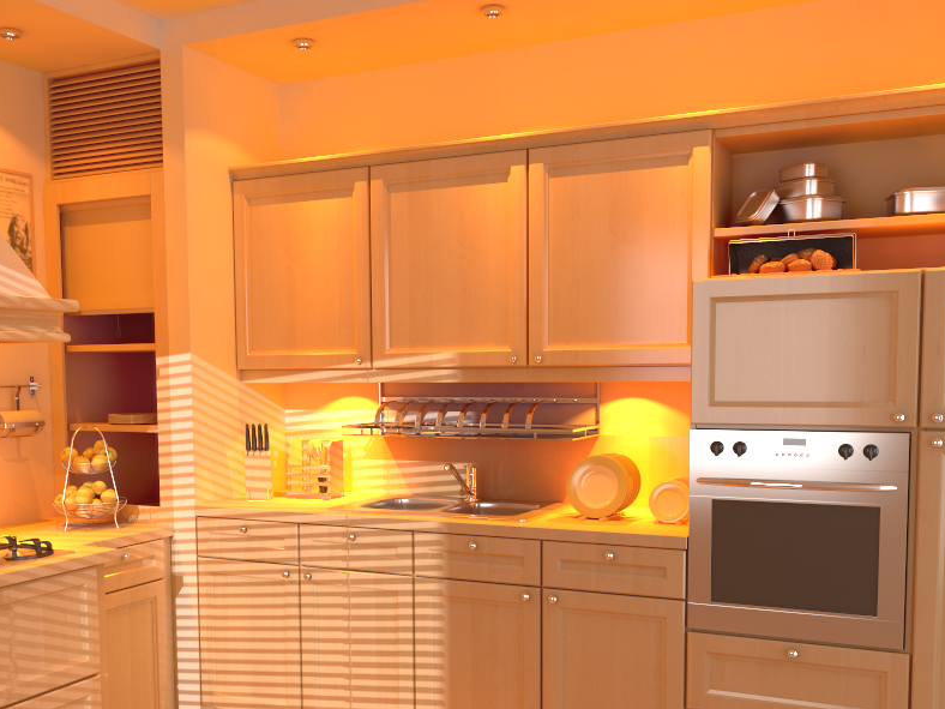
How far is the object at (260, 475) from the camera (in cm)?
408.7
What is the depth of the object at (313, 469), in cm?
415.7
